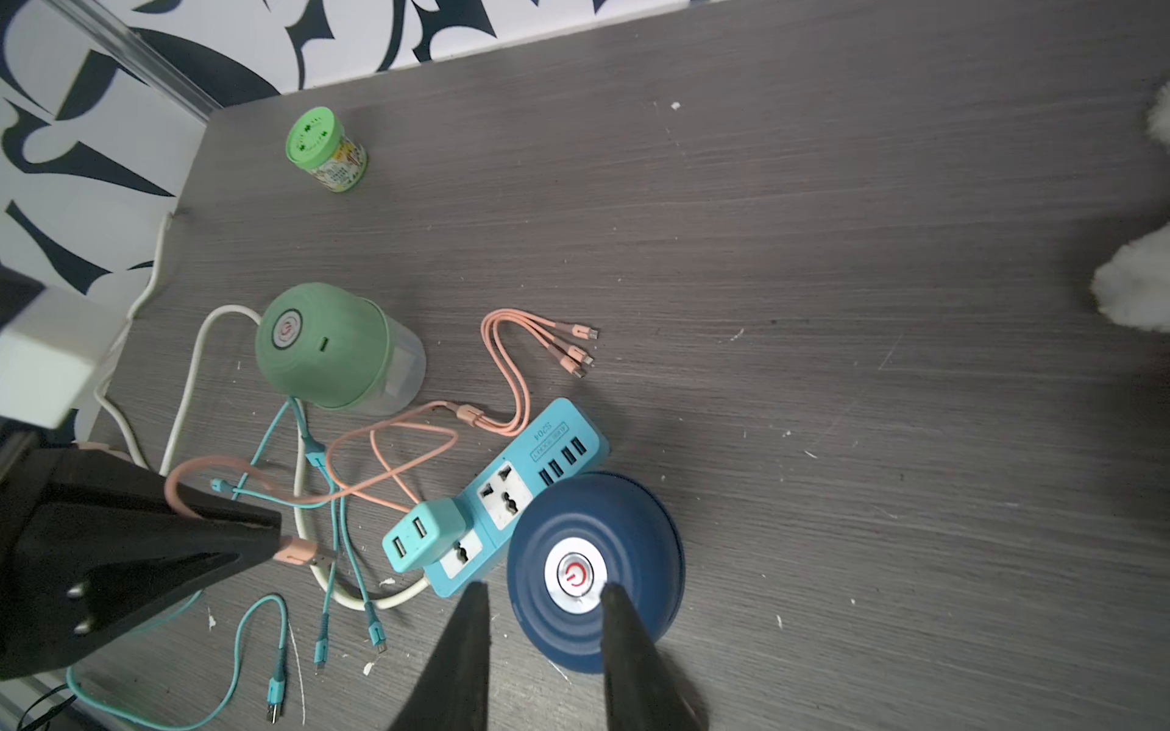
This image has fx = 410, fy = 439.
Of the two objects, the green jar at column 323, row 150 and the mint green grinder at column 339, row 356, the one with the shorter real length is the green jar.
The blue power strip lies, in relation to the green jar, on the right side of it in the image.
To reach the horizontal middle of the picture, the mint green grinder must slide right.
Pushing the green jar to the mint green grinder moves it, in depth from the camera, closer
